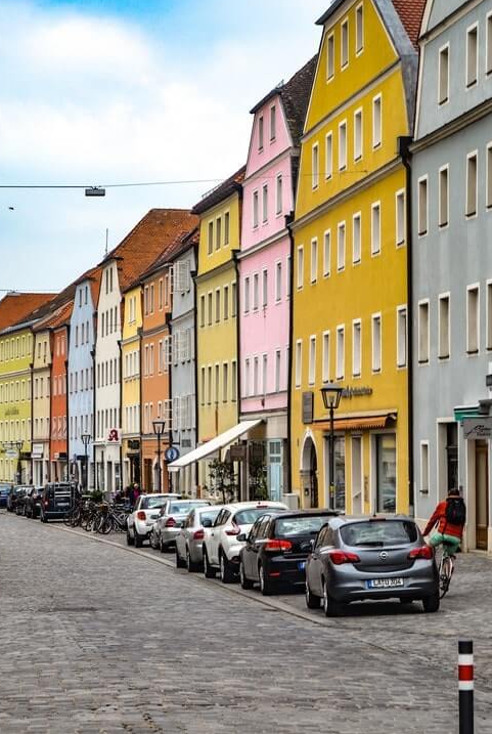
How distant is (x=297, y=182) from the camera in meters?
61.6

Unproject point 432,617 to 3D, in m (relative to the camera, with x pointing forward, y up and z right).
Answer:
(23.75, -3.42, 2.54)

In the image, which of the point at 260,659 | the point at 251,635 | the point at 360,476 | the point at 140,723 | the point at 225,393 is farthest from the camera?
the point at 225,393

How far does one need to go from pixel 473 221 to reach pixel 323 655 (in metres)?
23.7

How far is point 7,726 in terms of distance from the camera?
12.4 meters

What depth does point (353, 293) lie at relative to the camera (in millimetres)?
52384

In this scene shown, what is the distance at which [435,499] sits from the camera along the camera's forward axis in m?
44.0

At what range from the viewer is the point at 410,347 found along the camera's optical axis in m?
46.0

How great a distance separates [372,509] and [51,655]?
1295 inches

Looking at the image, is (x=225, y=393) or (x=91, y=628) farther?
(x=225, y=393)

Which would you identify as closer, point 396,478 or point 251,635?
point 251,635

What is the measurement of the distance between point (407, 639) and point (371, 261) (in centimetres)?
3016

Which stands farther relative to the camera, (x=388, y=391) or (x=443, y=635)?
(x=388, y=391)

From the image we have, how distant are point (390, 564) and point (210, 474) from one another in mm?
41978

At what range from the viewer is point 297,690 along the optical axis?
14.8m

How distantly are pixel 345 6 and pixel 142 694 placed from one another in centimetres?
4155

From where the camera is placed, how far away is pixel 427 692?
14.9 metres

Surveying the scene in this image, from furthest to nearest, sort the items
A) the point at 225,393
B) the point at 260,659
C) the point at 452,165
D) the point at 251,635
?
the point at 225,393 → the point at 452,165 → the point at 251,635 → the point at 260,659

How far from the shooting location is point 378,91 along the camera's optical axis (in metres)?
49.7

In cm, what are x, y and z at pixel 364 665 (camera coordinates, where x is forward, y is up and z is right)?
(1729, -297, 118)

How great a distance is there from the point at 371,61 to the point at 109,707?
3889 cm

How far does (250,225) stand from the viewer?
68.8 m

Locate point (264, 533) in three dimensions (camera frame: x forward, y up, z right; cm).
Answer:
(2931, -281, 31)
